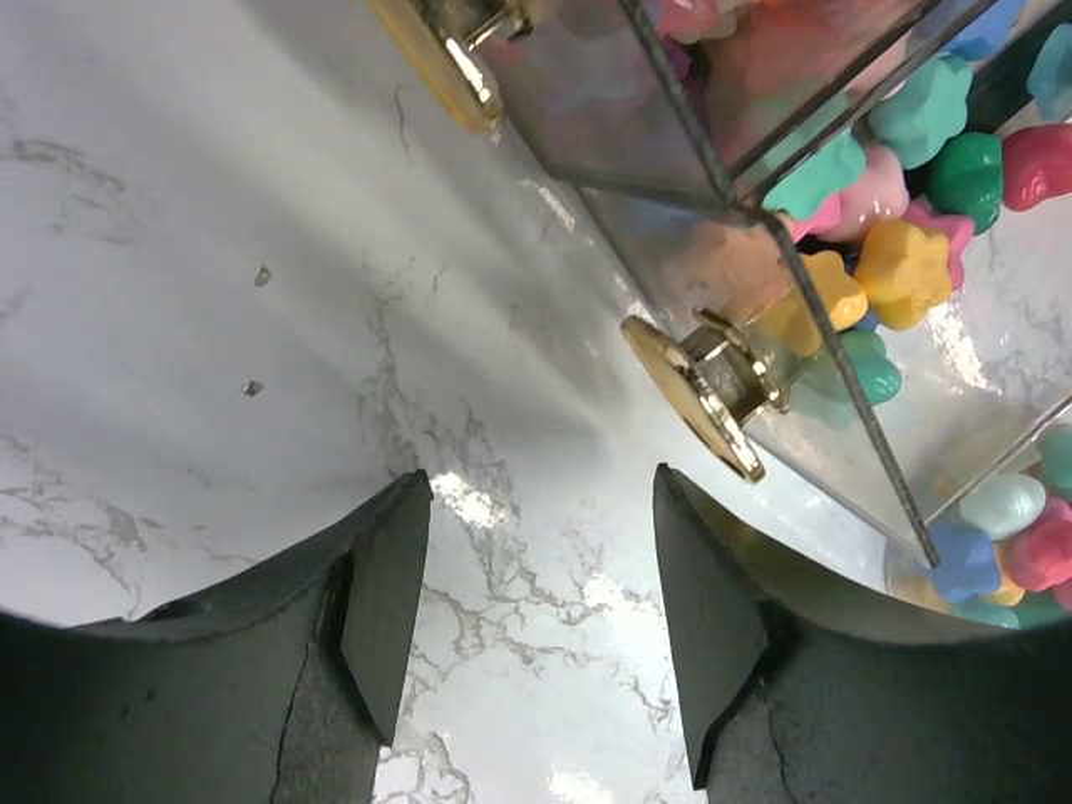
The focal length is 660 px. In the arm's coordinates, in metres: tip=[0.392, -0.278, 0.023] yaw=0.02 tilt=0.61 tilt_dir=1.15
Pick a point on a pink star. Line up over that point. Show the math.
Pink star: at (958, 226)
Spot straight below the gripper: (524, 465)
Gap right in the image ≈ 0.095 m
Gap up in the image ≈ 0.055 m
Image right, in the arm's axes = (cos(yaw), sin(yaw)) = (cos(0.02), sin(0.02)) = (1.000, 0.020)
Image up, in the arm's axes = (-sin(yaw), cos(yaw)) = (-0.020, 1.000)
Move = gap right × image right + gap up × image up = 0.095 × (1.000, 0.020) + 0.055 × (-0.020, 1.000) = (0.094, 0.057) m
New position = tip + move = (0.392, -0.278) + (0.094, 0.057) = (0.486, -0.221) m
Distance to move = √(0.094² + 0.057²) = 0.110 m
Already lined up (within 0.02 m)? 0.110 ≥ 0.02, so no
